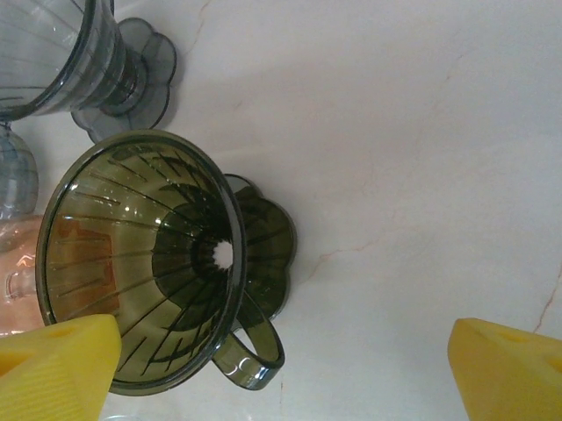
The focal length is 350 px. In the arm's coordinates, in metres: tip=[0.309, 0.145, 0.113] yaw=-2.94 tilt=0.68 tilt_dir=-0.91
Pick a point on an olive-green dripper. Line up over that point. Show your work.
Olive-green dripper: at (140, 264)
Going straight down, the gripper lands at: (346, 296)
Offset right in the image ≈ -0.101 m
Offset up in the image ≈ 0.017 m
Image right, in the arm's axes = (cos(yaw), sin(yaw)) = (cos(-2.94), sin(-2.94)) = (-0.980, -0.200)
Image up, in the arm's axes = (-sin(yaw), cos(yaw)) = (0.200, -0.980)
Move = offset right × image right + offset up × image up = -0.101 × (-0.980, -0.200) + 0.017 × (0.200, -0.980) = (0.102, 0.004) m
New position = tip + move = (0.309, 0.145) + (0.102, 0.004) = (0.411, 0.149) m
Distance to move = √(0.102² + 0.004²) = 0.102 m
Lined up before moving (within 0.02 m)? 0.102 ≥ 0.02, so no
